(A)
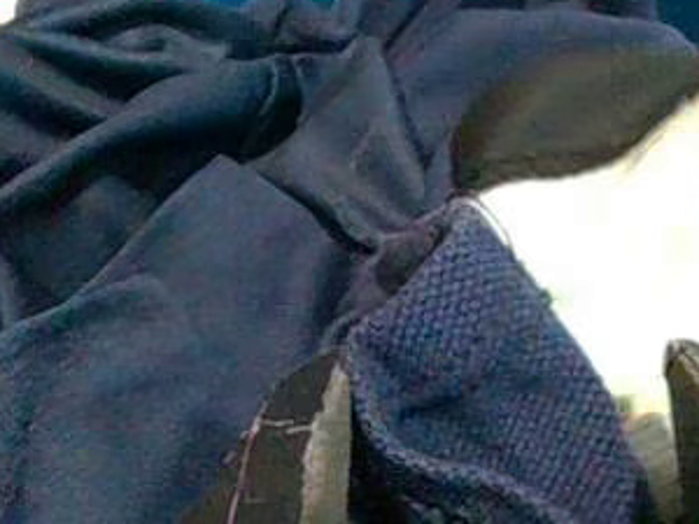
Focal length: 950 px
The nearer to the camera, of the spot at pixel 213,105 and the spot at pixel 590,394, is the spot at pixel 590,394.
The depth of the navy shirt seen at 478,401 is 11.2 cm.
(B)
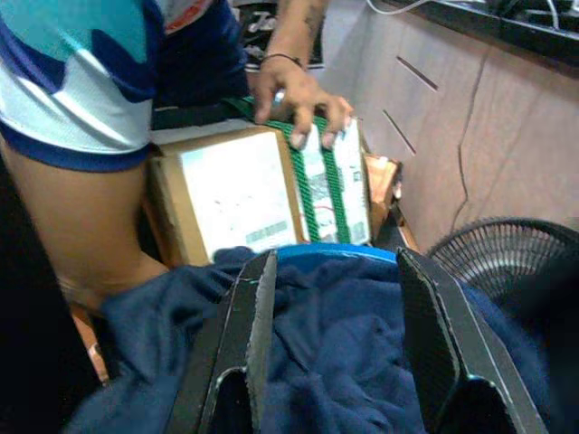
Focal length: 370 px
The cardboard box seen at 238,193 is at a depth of 35.1 cm.
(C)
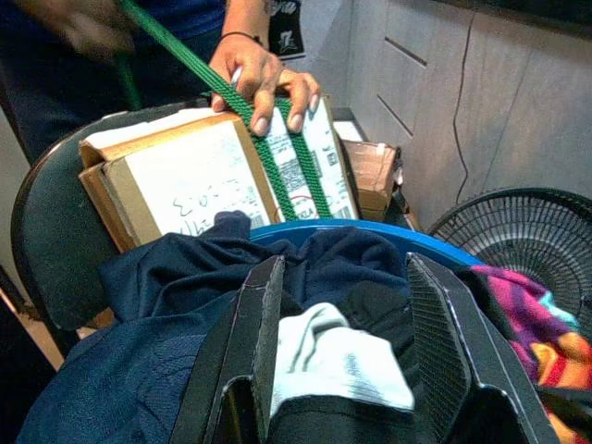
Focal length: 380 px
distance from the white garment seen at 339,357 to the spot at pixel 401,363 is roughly 6.2 cm
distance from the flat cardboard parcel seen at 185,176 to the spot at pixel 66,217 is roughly 12.4 cm
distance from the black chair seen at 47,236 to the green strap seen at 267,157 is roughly 21.1 cm
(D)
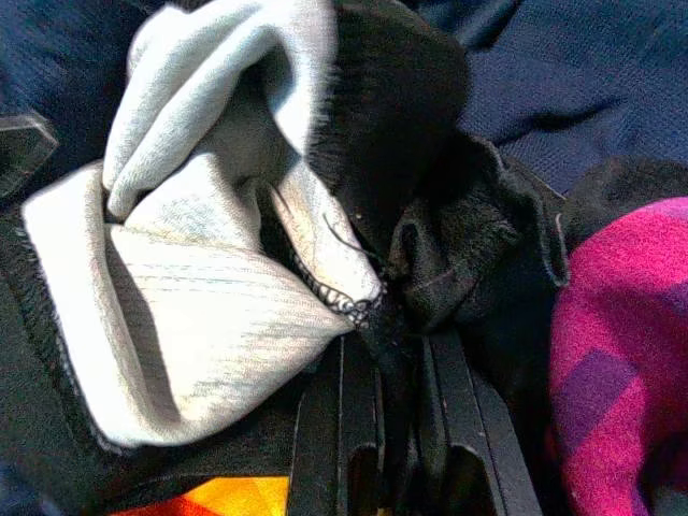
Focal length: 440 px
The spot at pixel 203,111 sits 6.7 cm from the camera.
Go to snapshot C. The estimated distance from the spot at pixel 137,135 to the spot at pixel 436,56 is 93.8 cm.
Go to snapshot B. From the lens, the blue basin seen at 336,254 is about 34.9 cm away.
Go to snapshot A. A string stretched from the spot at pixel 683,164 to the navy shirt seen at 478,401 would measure 4.9 cm.
